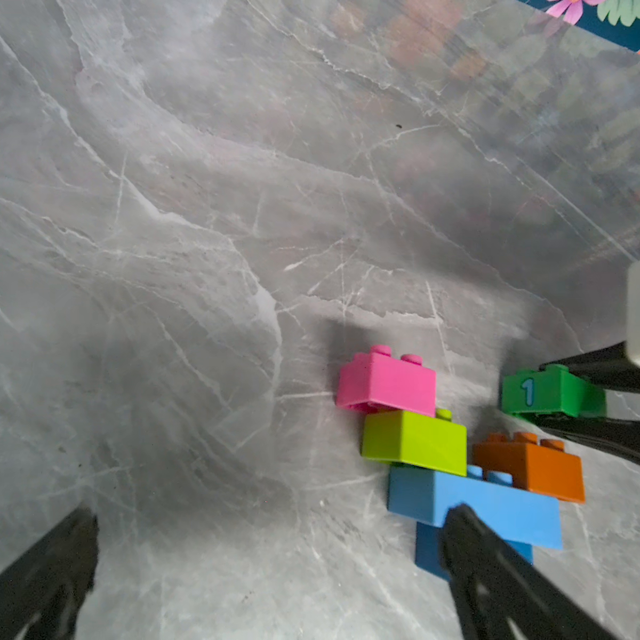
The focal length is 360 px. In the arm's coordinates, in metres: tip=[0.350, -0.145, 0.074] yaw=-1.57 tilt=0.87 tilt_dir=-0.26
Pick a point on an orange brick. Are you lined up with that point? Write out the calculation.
Orange brick: at (545, 470)
Where the gripper would land if lowered vertically: (236, 503)
Error right in the picture ≈ 0.131 m
Error up in the picture ≈ 0.011 m
Picture right, in the arm's axes = (cos(yaw), sin(yaw)) = (cos(-1.57), sin(-1.57)) = (0.001, -1.000)
Picture up, in the arm's axes = (-sin(yaw), cos(yaw)) = (1.000, 0.001)
Move = error right × picture right + error up × picture up = 0.131 × (0.001, -1.000) + 0.011 × (1.000, 0.001) = (0.011, -0.131) m
New position = tip + move = (0.350, -0.145) + (0.011, -0.131) = (0.361, -0.276) m
Length of the move = √(0.011² + (-0.131)²) = 0.131 m
Lined up (within 0.02 m)? 0.131 ≥ 0.02, so no
